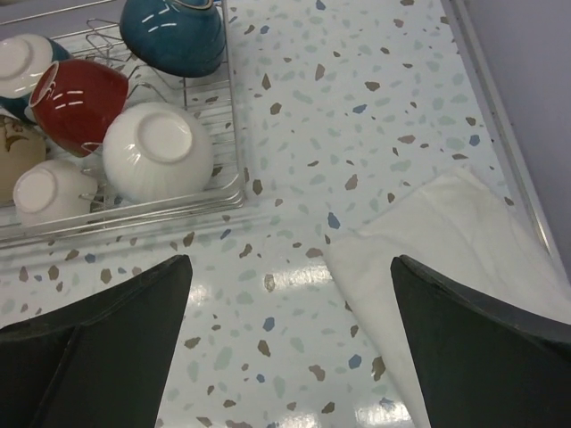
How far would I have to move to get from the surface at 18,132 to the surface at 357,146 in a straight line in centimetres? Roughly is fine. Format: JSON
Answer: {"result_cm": 42}
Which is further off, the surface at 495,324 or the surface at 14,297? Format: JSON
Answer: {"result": "surface at 14,297"}
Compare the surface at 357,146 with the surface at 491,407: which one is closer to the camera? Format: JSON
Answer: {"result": "surface at 491,407"}
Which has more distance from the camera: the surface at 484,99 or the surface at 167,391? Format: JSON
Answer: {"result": "surface at 484,99"}
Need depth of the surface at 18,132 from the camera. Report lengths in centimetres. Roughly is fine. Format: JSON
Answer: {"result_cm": 42}
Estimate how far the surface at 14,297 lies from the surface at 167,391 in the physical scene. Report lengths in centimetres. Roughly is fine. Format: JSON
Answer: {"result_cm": 23}
